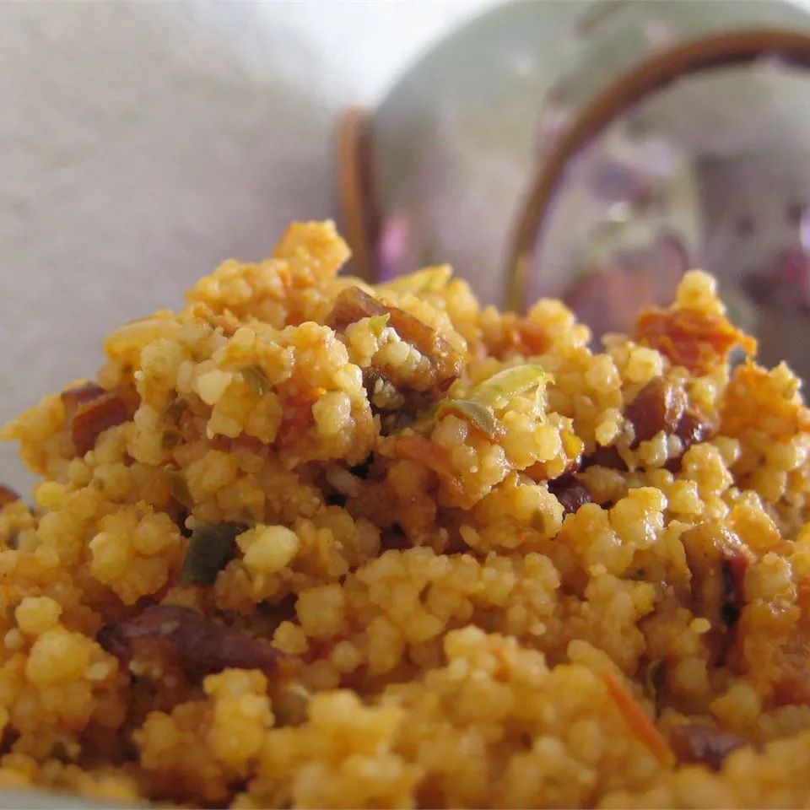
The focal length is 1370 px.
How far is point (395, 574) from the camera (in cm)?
10.3
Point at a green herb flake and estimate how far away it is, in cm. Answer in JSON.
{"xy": [510, 384], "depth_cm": 11.3}
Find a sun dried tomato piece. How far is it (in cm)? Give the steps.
Position in the image: (691, 337)
Edges: (635, 326), (756, 349)
Apparent span = √((756 - 635)² + (349 - 326)²) = 123 px
True span ≈ 1.2 cm
Depth = focal length · true span / apparent span = 1370 · 1.2 / 123 = 13.4 cm
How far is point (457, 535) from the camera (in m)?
0.11
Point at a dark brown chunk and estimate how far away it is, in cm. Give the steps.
Position in the image: (189, 640)
Edges: (103, 627), (283, 656)
Apparent span = √((283 - 103)² + (656 - 627)²) = 182 px
True span ≈ 1.4 cm
Depth = focal length · true span / apparent span = 1370 · 1.4 / 182 = 10.5 cm
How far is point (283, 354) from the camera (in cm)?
10.4
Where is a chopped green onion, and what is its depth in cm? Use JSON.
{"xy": [209, 551], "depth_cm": 10.5}
